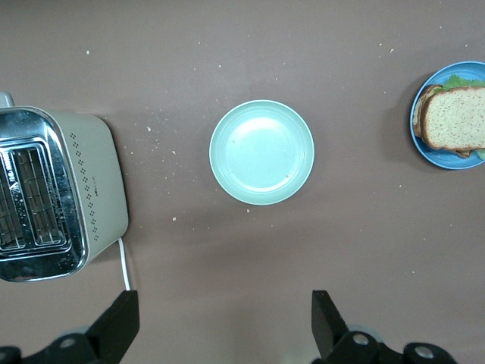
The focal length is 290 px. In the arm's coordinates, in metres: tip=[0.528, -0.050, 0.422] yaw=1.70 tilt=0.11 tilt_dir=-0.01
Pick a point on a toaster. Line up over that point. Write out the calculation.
Toaster: at (64, 211)
Spot straight below the gripper: (242, 175)
Error right in the picture ≈ -0.246 m
Error up in the picture ≈ -0.016 m
Picture right, in the arm's axes = (cos(yaw), sin(yaw)) = (cos(1.70), sin(1.70)) = (-0.129, 0.992)
Picture up, in the arm's axes = (-sin(yaw), cos(yaw)) = (-0.992, -0.129)
Move = error right * picture right + error up * picture up = -0.246 * (-0.129, 0.992) + (-0.016) * (-0.992, -0.129) = (0.048, -0.242) m
Goal = tip + move = (0.528, -0.050) + (0.048, -0.242) = (0.576, -0.292) m
Length of the move = sqrt(0.048^2 + (-0.242)^2) = 0.247 m
Lined up to begin with (within 0.02 m)? 0.247 >= 0.02, so no
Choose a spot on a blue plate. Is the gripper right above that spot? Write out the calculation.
Blue plate: at (261, 149)
Spot straight below the gripper: (242, 175)
Error right in the picture ≈ 0.039 m
Error up in the picture ≈ 0.049 m
Picture right, in the arm's axes = (cos(yaw), sin(yaw)) = (cos(1.70), sin(1.70)) = (-0.129, 0.992)
Picture up, in the arm's axes = (-sin(yaw), cos(yaw)) = (-0.992, -0.129)
Move = error right * picture right + error up * picture up = 0.039 * (-0.129, 0.992) + 0.049 * (-0.992, -0.129) = (-0.054, 0.032) m
Goal = tip + move = (0.528, -0.050) + (-0.054, 0.032) = (0.474, -0.018) m
Length of the move = sqrt((-0.054)^2 + 0.032^2) = 0.063 m
Lined up (within 0.02 m)? 0.063 >= 0.02, so no
